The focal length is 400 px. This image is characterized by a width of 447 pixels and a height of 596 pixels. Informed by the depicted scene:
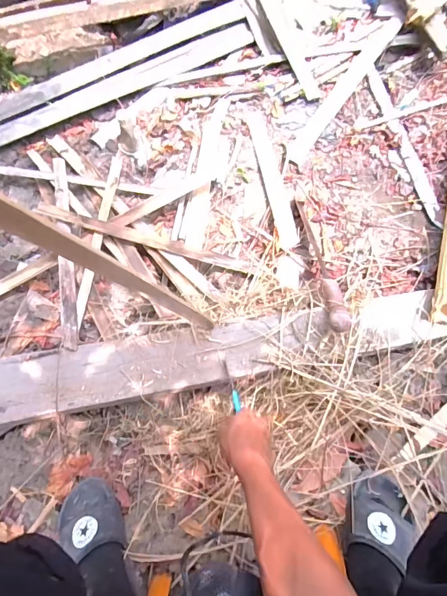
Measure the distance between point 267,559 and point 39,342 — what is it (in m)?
0.624

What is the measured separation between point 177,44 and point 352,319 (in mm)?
1046

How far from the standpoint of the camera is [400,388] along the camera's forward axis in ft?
2.424

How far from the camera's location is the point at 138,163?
3.436 feet

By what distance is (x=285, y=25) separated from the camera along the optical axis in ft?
3.917

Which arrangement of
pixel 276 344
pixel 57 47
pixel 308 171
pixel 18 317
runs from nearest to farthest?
pixel 276 344
pixel 18 317
pixel 308 171
pixel 57 47

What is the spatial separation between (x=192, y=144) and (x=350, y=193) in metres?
0.423

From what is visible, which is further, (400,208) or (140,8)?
(140,8)

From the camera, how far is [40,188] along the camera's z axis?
3.308 ft

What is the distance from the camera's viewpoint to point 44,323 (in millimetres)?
844

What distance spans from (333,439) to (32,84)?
1235mm

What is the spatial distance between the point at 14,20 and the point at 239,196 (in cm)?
76.4

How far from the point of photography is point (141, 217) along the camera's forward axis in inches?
36.73

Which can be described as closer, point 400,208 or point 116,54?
point 400,208

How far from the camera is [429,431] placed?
70.4 centimetres

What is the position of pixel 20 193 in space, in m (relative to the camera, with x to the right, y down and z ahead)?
(-0.532, -0.273, 1.044)

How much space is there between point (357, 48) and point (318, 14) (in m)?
0.202

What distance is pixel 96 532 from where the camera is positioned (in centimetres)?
63.6

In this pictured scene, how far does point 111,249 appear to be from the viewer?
0.864 meters

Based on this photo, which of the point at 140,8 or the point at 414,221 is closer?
the point at 414,221

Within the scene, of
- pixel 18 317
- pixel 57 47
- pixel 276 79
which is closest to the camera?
pixel 18 317

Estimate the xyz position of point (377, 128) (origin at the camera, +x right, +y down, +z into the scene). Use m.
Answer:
(0.404, -0.444, 1.042)

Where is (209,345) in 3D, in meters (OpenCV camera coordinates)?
(-0.025, 0.083, 0.700)
